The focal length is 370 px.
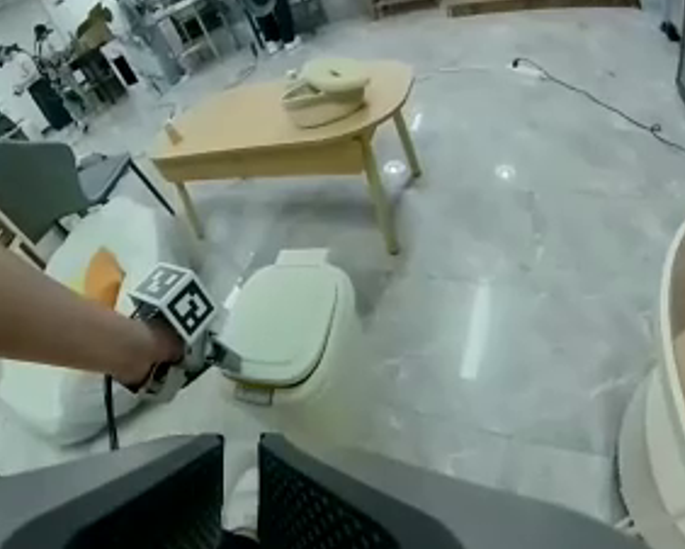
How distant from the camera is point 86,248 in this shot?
118.0cm

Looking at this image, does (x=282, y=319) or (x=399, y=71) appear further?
(x=399, y=71)

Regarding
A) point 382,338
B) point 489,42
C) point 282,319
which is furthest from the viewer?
point 489,42

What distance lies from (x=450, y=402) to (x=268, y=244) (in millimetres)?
858

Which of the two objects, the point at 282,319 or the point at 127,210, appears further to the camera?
the point at 127,210

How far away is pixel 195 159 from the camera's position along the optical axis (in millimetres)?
1111

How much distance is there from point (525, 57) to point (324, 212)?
1.528 metres

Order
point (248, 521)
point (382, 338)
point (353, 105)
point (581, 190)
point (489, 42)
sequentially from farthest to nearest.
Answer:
point (489, 42), point (581, 190), point (382, 338), point (353, 105), point (248, 521)

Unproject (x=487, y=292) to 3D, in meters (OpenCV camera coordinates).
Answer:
(0.403, 0.051, 1.037)

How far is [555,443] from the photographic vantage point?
29.69 inches

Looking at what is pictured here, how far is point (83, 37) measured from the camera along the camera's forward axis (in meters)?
3.357

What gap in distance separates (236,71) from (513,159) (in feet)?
9.198

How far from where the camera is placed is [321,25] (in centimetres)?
331.3

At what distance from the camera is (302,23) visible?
3217mm

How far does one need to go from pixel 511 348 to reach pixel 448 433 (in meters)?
0.266

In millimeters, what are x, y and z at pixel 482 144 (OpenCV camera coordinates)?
(576, -511, 1453)

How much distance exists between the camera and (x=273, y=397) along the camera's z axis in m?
0.540

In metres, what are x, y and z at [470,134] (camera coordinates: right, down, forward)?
(0.551, -0.574, 1.512)

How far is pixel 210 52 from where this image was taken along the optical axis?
3.857 m

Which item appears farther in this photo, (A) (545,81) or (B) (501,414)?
(A) (545,81)

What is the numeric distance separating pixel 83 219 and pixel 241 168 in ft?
2.478

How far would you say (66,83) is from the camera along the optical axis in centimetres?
337.1

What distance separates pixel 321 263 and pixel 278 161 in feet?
1.550
